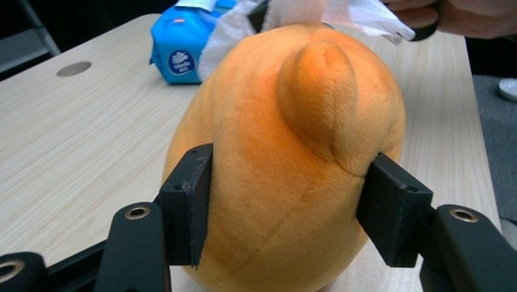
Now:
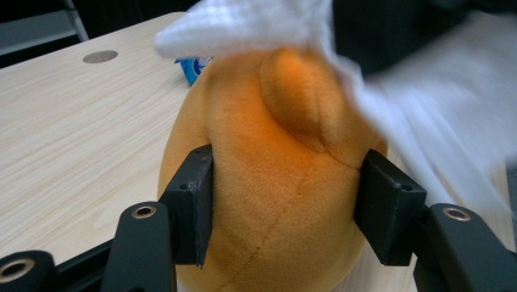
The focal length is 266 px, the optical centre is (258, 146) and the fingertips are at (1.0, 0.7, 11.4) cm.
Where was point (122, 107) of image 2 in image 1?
[103, 115]
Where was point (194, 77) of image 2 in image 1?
[172, 76]
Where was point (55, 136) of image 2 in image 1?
[39, 153]
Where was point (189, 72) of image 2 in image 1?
[165, 71]
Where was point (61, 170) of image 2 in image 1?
[50, 184]
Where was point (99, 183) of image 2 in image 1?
[89, 190]
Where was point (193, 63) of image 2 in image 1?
[167, 62]
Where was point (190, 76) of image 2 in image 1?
[168, 75]
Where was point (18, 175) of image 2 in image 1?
[7, 195]
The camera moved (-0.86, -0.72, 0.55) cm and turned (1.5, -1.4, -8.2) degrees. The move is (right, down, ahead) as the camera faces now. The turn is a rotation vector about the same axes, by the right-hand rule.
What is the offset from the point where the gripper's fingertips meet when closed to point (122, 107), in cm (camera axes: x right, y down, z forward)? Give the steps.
Same point in image 1: (103, 115)
Lens distortion: small
Corrected for the turn = (103, 115) rotated by (-1.5, 1.4, 8.2) degrees = (117, 101)
Shift in y = 101 - 107 = -6 px, too small to triangulate
Estimated depth ≈ 29.8 cm
Right of the camera ≈ -15.4 cm
Down from the camera ≈ -4.4 cm
From the fingertips = (right, down, depth) - fingertips = (-15.4, -4.4, 29.8) - (1.0, 0.7, 11.4) = (-16.4, -5.1, 18.4) cm
Would closing now pinch that exact spot? no
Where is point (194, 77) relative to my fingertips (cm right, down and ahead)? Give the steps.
Same point in image 1: (172, 76)
Lens distortion: small
Corrected for the turn = (172, 76) rotated by (-1.5, 1.4, 8.2) degrees = (190, 73)
Shift in x = 190 - 194 = -4 px, too small to triangulate
Estimated depth ≈ 31.6 cm
Right of the camera = (x - centre x) * depth / focal length = (194 - 258) * 31.6 / 266 = -7.6 cm
Down from the camera = (y - centre y) * depth / focal length = (77 - 146) * 31.6 / 266 = -8.2 cm
From the fingertips = (right, down, depth) - fingertips = (-7.6, -8.2, 31.6) - (1.0, 0.7, 11.4) = (-8.6, -8.9, 20.2) cm
Would closing now pinch that exact spot? no
